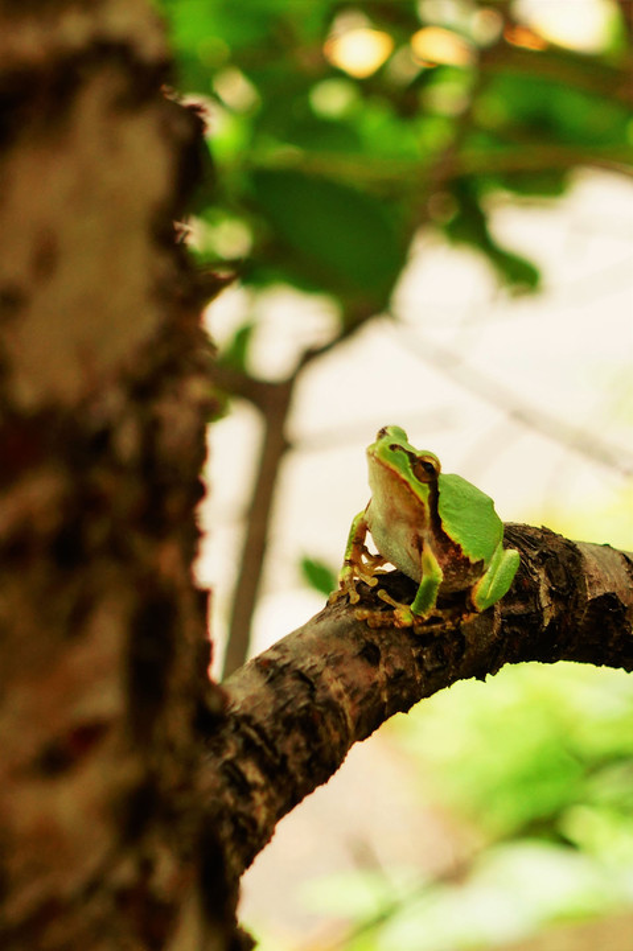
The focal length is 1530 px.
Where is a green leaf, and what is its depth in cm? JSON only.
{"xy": [332, 231], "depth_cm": 39.6}
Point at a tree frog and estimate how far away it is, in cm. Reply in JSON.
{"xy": [426, 534], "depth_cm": 27.9}
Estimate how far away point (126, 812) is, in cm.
16.4
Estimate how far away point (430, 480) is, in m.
0.287
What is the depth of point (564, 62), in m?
0.417
